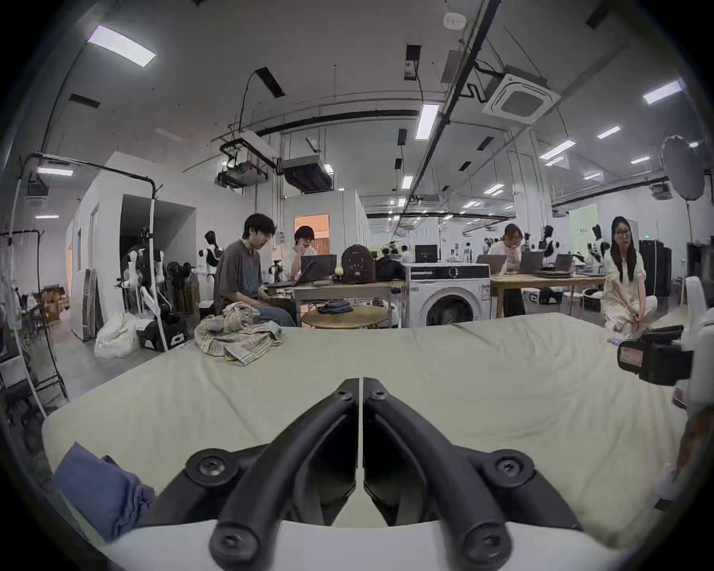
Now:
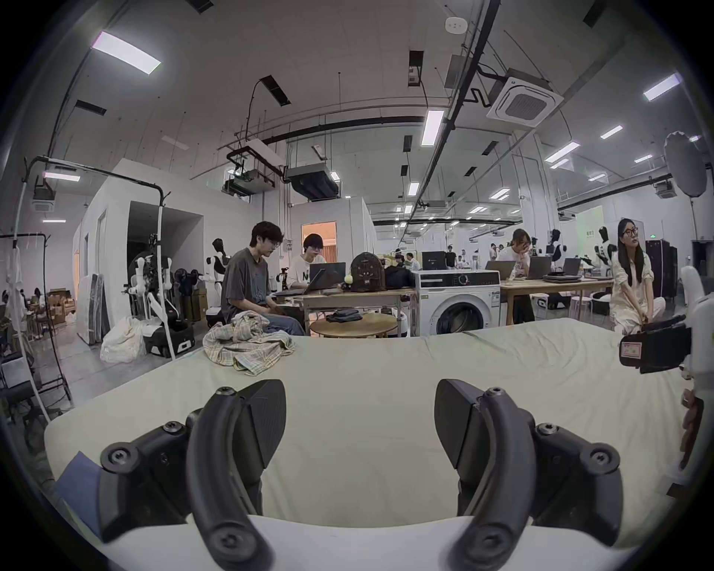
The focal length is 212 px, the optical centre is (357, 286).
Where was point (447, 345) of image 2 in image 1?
[435, 337]
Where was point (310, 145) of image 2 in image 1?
[304, 137]
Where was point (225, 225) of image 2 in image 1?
[217, 218]
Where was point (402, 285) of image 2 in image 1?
[392, 277]
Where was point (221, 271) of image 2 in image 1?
[214, 263]
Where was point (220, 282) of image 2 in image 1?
[212, 275]
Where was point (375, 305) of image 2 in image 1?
[366, 296]
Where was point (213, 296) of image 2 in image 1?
[205, 288]
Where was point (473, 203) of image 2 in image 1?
[467, 198]
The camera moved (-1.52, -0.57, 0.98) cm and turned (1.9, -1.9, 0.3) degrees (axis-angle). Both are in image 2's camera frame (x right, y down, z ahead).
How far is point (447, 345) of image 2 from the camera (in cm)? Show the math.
Match in image 1: (435, 337)
Lens distortion: too large to triangulate
Depth ≈ 75.5 cm
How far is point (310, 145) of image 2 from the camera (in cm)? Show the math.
Match in image 1: (304, 137)
Lens distortion: too large to triangulate
Depth ≈ 548.4 cm
